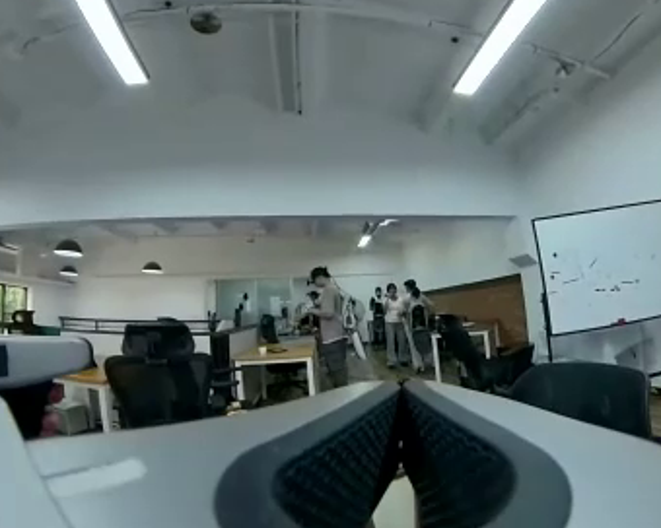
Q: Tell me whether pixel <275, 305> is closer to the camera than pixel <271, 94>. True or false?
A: false
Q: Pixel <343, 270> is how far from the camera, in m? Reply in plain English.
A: 5.56m from the camera.
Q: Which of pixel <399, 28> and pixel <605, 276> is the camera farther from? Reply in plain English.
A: Pixel <399, 28>, I'd say.
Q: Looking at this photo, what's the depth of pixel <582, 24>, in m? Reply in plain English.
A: 1.35m, roughly.
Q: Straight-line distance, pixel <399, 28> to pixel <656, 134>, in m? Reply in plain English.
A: Just about 2.35m.
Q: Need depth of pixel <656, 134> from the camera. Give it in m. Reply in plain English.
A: 1.26m.
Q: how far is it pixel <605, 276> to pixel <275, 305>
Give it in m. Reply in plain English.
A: It comes to 4.96m.
